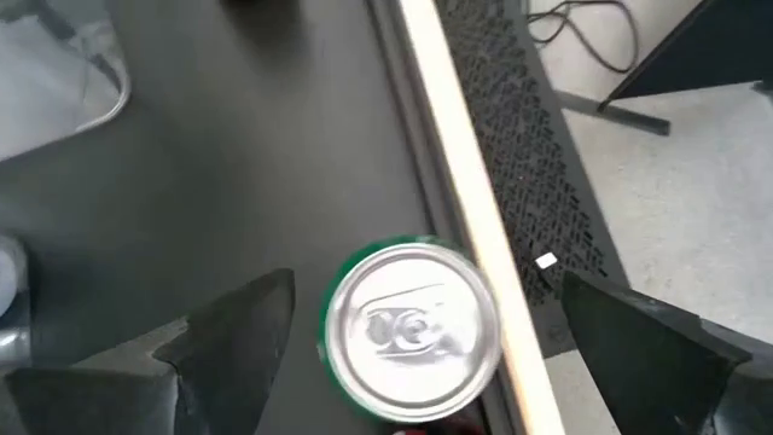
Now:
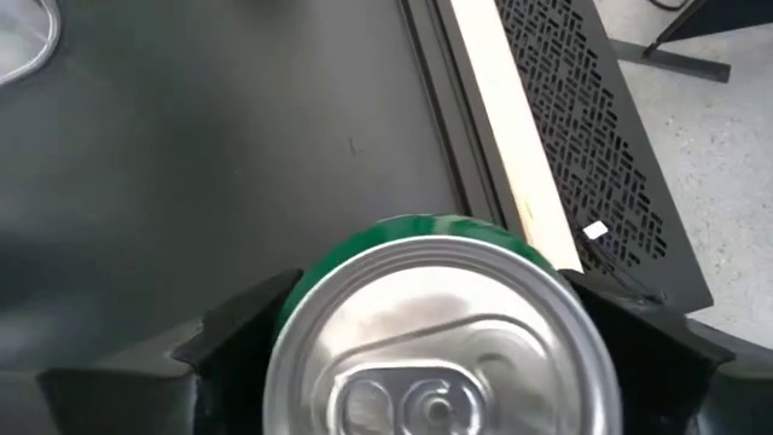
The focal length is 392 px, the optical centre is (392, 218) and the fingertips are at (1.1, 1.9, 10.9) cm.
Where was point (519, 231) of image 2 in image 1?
[472, 254]
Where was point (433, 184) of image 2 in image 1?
[407, 220]
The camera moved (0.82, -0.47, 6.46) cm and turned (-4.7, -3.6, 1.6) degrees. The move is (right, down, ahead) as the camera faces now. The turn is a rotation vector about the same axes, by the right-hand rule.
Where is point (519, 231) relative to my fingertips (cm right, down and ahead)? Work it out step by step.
In image 1: (472, 254)
Lens distortion: small
Corrected for the turn = (472, 254) rotated by (4.7, 3.6, -1.6) degrees = (498, 219)
Shift in x = 498 - 519 = -21 px
Pixels from centre = 498 - 392 = 106 px
Depth = (focal length * move right - pixels from centre * move ahead) / shift = (392 * 0.82 - 106 * 6.46) / (-21) = (321.44 - 684.76) / (-21) = -363.32 / (-21) = 17.3 cm
Right of the camera = (x - centre x) * depth / focal length = (519 - 392) * 17.3 / 392 = 5.6 cm
Down from the camera = (y - centre y) * depth / focal length = (231 - 218) * 17.3 / 392 = 0.6 cm
Offset = (right, down, depth) - fingertips = (5.6, 0.6, 17.3) - (1.1, 1.9, 10.9) = (4.5, -1.3, 6.4) cm
Is that point where the fingertips would close? no
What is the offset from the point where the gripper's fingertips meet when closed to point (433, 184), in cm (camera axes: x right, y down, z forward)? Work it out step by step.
In image 1: (407, 220)
Lens distortion: small
Corrected for the turn = (407, 220) rotated by (4.7, 3.6, -1.6) degrees = (431, 187)
Shift in y = 187 - 184 = 3 px, too small to triangulate
Estimated depth: about 19.1 cm
Right of the camera = (x - centre x) * depth / focal length = (433 - 392) * 19.1 / 392 = 2.0 cm
Down from the camera = (y - centre y) * depth / focal length = (184 - 218) * 19.1 / 392 = -1.7 cm
Offset = (right, down, depth) - fingertips = (2.0, -1.7, 19.1) - (1.1, 1.9, 10.9) = (0.9, -3.6, 8.2) cm
Is that point where the fingertips would close? no
